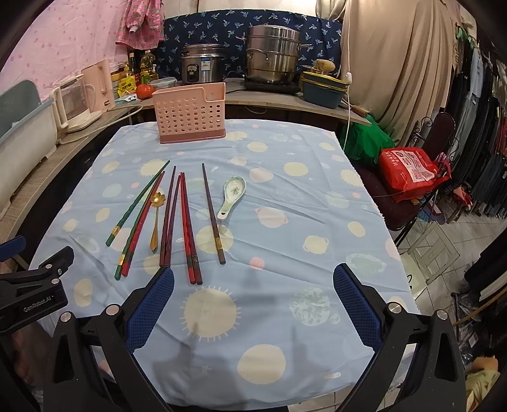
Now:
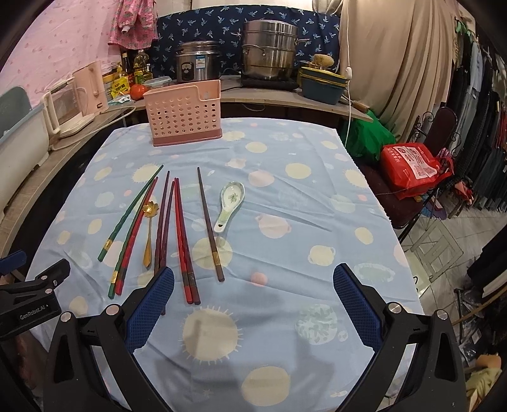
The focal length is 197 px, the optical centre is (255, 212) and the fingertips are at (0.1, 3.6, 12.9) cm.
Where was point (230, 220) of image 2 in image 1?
[232, 210]
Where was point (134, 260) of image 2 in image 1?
[141, 244]
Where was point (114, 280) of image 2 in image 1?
[121, 262]
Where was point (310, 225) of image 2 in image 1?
[305, 218]
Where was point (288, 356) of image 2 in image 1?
[283, 335]
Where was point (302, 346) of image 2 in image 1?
[296, 327]
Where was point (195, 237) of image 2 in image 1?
[199, 225]
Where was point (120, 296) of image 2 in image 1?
[126, 277]
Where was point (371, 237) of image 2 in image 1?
[364, 231]
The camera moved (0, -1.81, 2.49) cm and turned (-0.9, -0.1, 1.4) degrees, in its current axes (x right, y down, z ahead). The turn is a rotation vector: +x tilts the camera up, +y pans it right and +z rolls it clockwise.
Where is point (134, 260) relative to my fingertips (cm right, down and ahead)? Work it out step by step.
Match in image 1: (141, 244)
Lens distortion: too large to triangulate
Estimated depth ≈ 23.1 cm
Right of the camera ≈ -16.8 cm
Down from the camera ≈ 6.6 cm
From the fingertips = (right, down, depth) − fingertips = (-16.8, 6.6, 23.1) − (0.1, 3.6, 12.9) = (-16.9, 3.0, 10.2) cm
Between the fingers? no
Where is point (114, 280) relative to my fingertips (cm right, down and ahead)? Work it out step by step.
Match in image 1: (121, 262)
Lens distortion: too large to triangulate
Estimated depth ≈ 20.2 cm
Right of the camera ≈ -18.8 cm
Down from the camera ≈ 9.0 cm
From the fingertips = (right, down, depth) − fingertips = (-18.8, 9.0, 20.2) − (0.1, 3.6, 12.9) = (-18.9, 5.4, 7.3) cm
Between the fingers? no
